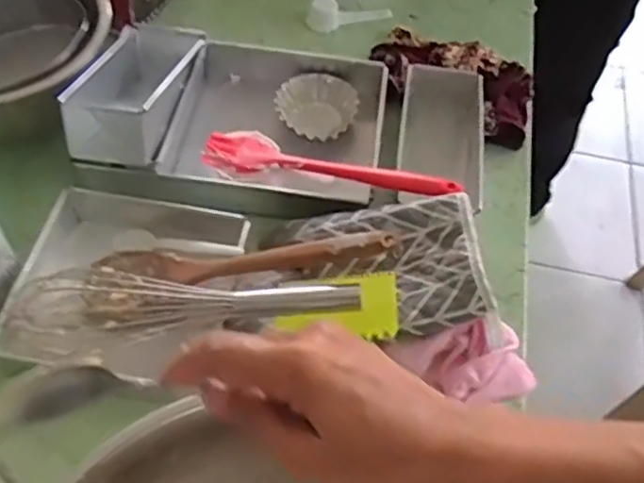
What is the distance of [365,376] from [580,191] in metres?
1.465

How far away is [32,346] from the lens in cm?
58.1

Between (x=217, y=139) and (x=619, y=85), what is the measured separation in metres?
1.543

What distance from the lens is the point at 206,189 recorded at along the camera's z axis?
2.282ft

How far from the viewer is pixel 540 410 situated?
1330 millimetres

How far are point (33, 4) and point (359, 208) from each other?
1.420ft

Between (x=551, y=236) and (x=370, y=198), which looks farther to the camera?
(x=551, y=236)

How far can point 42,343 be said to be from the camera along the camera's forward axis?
584 mm

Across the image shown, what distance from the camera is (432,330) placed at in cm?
59.4

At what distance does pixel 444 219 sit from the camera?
633 mm

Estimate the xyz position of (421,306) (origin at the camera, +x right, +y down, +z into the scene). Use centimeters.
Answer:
(8.7, 5.6, 59.3)

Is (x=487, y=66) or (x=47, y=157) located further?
(x=487, y=66)

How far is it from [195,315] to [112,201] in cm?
18.5

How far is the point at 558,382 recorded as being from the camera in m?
1.382

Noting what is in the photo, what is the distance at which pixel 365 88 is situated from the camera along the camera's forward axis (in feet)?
2.598

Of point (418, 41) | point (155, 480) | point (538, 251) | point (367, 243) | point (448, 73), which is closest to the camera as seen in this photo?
point (155, 480)

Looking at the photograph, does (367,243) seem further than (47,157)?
No

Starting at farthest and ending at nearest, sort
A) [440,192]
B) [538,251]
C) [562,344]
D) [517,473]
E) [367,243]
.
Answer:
[538,251]
[562,344]
[440,192]
[367,243]
[517,473]

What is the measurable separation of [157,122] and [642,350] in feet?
3.774

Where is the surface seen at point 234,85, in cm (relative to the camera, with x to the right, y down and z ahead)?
(-10.6, -18.9, 82.7)

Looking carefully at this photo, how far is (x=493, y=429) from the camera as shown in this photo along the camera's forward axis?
0.294 m

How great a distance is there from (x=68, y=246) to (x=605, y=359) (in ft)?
3.665

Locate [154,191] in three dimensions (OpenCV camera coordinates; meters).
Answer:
(-0.172, -0.052, 0.698)
